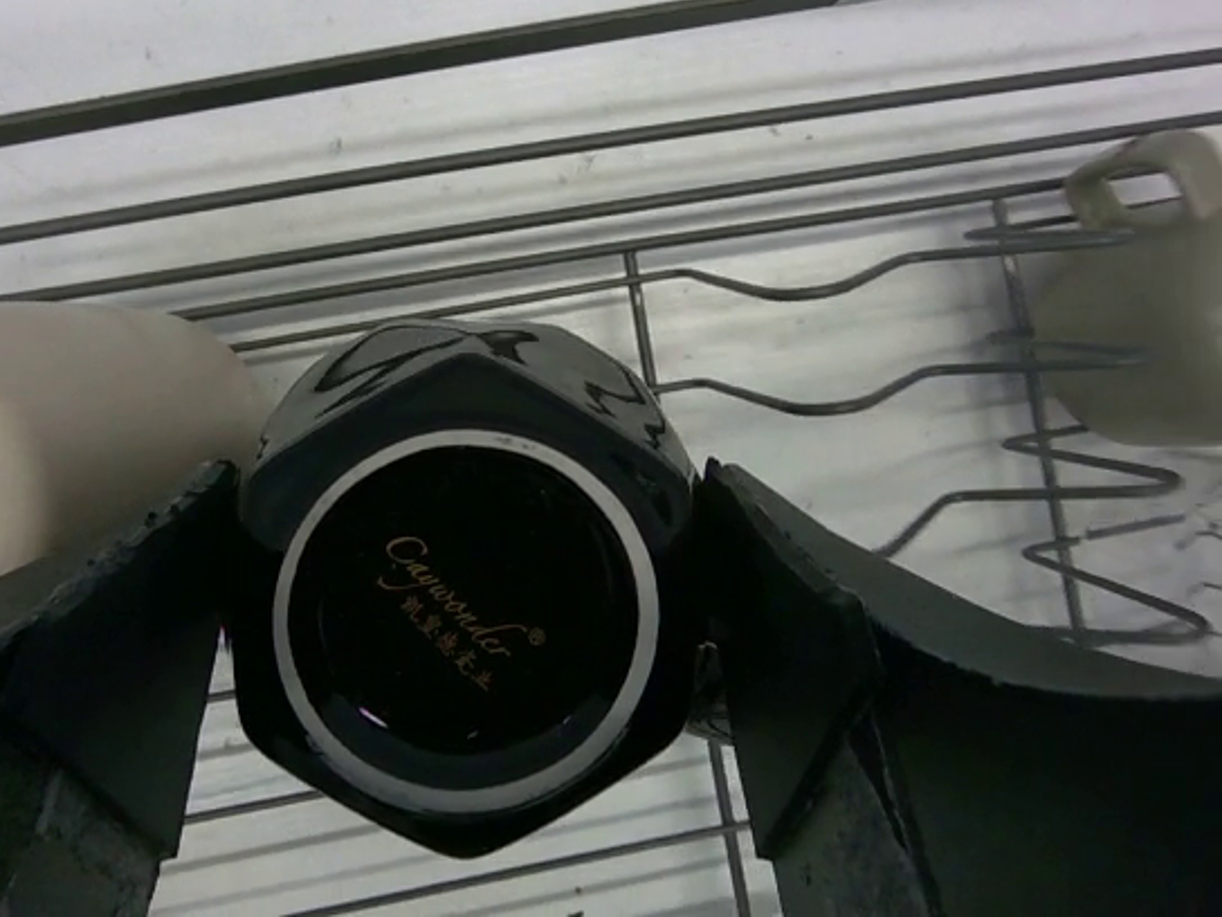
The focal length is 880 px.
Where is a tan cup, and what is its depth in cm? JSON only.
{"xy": [1144, 293], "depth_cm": 21.0}
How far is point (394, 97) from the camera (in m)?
0.263
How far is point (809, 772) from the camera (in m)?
0.095
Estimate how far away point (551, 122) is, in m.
0.266
